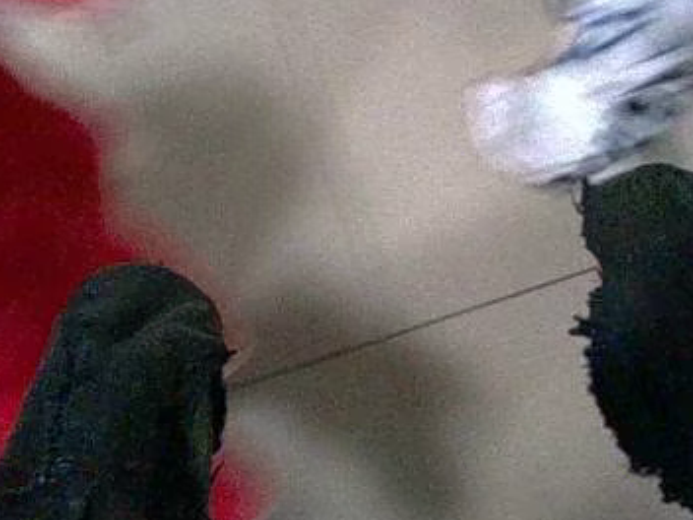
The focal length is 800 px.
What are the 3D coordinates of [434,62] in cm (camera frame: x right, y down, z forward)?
(10.5, -23.8, 93.3)

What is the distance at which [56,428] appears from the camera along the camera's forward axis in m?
0.067

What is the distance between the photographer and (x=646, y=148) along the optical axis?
0.952 meters

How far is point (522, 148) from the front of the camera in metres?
0.897

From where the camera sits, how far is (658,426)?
0.264 feet

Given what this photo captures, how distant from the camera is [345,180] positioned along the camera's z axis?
0.899 m

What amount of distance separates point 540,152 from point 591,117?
78mm

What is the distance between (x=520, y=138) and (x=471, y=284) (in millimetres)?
174

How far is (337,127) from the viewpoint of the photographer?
0.905 m

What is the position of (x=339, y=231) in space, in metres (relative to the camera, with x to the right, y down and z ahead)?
(-0.007, -0.034, 0.890)

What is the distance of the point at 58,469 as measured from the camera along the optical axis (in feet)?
0.209

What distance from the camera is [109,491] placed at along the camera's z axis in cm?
6.4

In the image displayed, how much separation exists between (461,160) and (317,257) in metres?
0.202

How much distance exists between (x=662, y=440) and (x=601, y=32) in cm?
94.0

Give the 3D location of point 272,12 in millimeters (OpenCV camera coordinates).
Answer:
(-86, -289, 907)

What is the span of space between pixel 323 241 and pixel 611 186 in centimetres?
79.0

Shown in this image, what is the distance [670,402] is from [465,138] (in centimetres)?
86.3

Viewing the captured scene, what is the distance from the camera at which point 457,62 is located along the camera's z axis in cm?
93.8
